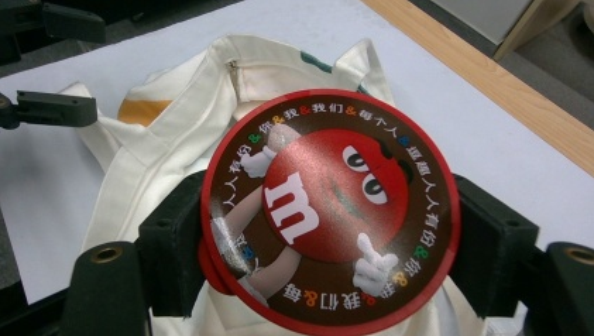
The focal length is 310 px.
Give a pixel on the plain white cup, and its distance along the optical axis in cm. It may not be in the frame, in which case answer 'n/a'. n/a
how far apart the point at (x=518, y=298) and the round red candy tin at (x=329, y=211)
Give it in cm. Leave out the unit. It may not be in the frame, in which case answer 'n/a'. 4.7
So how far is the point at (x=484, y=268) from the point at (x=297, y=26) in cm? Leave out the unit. 41.6
